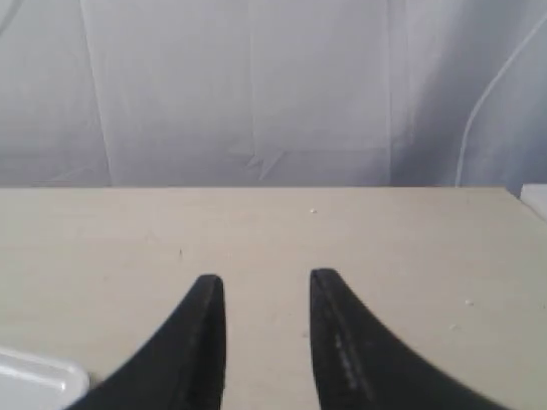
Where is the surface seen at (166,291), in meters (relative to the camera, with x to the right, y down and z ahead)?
(-0.108, 0.087, 0.505)

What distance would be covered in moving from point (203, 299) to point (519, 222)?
2.142 feet

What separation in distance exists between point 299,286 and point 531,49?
0.569m

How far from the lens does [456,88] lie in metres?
0.815

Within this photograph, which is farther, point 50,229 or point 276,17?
point 276,17

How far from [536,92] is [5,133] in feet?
3.046

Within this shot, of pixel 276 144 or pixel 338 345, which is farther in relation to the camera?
pixel 276 144

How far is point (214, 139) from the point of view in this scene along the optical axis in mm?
876

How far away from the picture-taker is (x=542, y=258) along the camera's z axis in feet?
1.879

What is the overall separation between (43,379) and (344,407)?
36.5 centimetres

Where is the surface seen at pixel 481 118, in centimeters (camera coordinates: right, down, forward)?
(34.9, -14.7, 84.0)

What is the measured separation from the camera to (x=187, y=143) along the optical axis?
2.898 ft

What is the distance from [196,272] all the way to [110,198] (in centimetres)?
26.2

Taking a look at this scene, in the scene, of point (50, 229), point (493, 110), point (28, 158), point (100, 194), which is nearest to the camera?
point (50, 229)

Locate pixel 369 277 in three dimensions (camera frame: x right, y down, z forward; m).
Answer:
(0.101, 0.076, 0.532)

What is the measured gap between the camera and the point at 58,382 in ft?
1.245

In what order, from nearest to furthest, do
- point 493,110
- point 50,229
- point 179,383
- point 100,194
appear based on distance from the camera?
point 179,383
point 50,229
point 100,194
point 493,110

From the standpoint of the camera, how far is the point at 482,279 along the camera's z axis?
1.744 feet

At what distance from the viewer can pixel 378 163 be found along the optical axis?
0.882m

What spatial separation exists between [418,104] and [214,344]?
2.615 feet

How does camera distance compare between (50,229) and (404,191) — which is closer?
(50,229)

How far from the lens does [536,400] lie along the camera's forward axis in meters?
0.380

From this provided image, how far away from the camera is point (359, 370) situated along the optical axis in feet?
0.252
